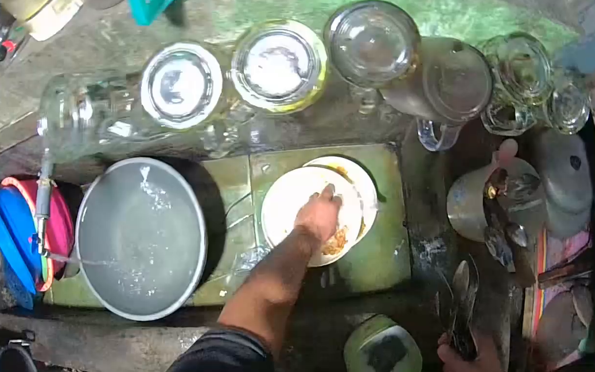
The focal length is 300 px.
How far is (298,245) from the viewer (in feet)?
1.655

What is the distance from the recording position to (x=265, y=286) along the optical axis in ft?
1.182

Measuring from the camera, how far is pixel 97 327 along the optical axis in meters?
0.555

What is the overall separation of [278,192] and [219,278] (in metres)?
0.292

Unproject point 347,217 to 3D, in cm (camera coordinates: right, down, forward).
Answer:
(11.5, 7.3, 68.7)

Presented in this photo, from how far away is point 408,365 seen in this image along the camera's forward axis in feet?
1.562

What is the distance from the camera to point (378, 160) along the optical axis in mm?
802

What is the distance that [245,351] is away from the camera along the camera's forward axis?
257mm

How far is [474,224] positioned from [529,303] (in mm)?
746

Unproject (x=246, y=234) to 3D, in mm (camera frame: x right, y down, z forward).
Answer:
(-136, 126, 776)

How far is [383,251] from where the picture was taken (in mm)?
761

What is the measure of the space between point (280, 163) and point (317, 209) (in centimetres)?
24.8

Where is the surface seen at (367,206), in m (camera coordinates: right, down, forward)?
(0.169, 0.048, 0.710)

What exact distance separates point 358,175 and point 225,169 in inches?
13.85

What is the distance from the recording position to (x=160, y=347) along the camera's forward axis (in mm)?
517

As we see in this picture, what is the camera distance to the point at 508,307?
0.492m
